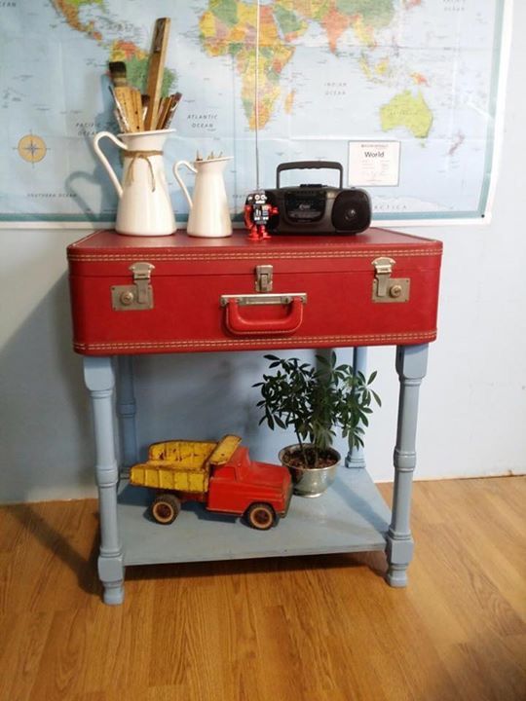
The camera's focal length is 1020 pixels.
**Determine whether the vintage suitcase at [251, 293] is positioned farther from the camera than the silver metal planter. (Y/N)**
N

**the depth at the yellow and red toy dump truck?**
6.3 feet

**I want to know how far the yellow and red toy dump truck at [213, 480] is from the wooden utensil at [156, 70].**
2.5 feet

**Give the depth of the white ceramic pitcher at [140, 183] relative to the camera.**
6.0 feet

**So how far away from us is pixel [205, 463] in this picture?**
6.4 feet

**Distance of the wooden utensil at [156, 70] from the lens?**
6.3 feet

